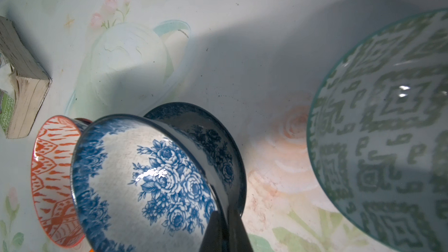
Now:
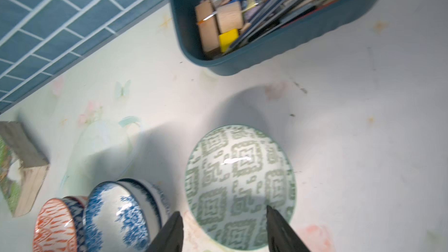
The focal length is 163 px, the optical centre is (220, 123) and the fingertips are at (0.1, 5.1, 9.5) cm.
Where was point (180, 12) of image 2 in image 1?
out of view
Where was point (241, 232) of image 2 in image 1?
[401, 223]
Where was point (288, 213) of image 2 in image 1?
out of view
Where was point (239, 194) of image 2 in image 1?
[368, 160]
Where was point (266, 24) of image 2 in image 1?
out of view
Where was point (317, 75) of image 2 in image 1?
out of view
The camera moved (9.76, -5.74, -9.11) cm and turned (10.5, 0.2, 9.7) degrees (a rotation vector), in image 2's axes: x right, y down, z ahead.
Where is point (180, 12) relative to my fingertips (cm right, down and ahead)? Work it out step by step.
Same point in image 1: out of view, so can't triangulate
Depth by eye ≈ 22.1 cm
Right of the camera ≈ -5.5 cm
Down from the camera ≈ -14.1 cm
From the fingertips = (right, down, depth) - fingertips = (-5.5, -14.1, 22.1) - (0.1, 5.1, 9.5) = (-5.6, -19.2, 12.6) cm
If I closed now, would that point be between the fingertips? no
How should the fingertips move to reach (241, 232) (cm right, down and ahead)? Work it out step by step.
Same point in image 1: (401, 223)
Lens distortion: small
Corrected for the turn = (401, 223) rotated by (-10.5, -0.2, -9.7) degrees = (441, 231)
Shift in x = 441 - 241 = 200 px
Pixels from centre = 441 - 220 = 221 px
Depth = (focal length · move right - pixels from centre · move ahead) / shift = (163 · 9.76 - 221 · (-9.11)) / 200 = (1590.88 - (-2013.31)) / 200 = 3604.19 / 200 = 18.0 cm
Right of the camera ≈ 2.2 cm
Down from the camera ≈ 11.2 cm
From the fingertips = (right, down, depth) - fingertips = (2.2, 11.2, 18.0) - (0.1, 5.1, 9.5) = (2.1, 6.1, 8.5) cm
If I closed now, would that point be between the fingertips? no
